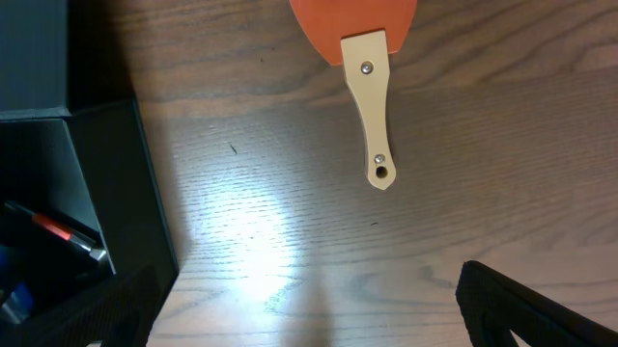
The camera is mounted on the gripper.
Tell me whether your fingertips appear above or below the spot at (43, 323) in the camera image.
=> above
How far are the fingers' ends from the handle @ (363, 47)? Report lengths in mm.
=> approx 192 millimetres
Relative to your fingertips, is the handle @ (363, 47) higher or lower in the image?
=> higher
